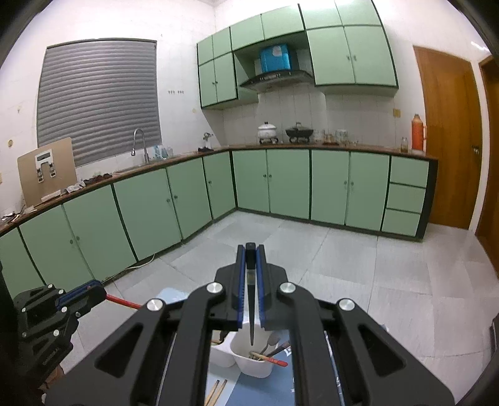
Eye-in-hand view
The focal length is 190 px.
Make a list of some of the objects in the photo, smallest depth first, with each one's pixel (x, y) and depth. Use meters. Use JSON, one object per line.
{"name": "white plastic container", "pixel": [240, 346], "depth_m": 0.252}
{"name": "white plastic container", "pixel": [221, 355], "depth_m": 0.257}
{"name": "glass jar", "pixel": [341, 137], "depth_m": 1.522}
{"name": "glass jar", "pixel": [318, 137], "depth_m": 1.669}
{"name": "white pot", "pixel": [266, 130], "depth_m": 2.055}

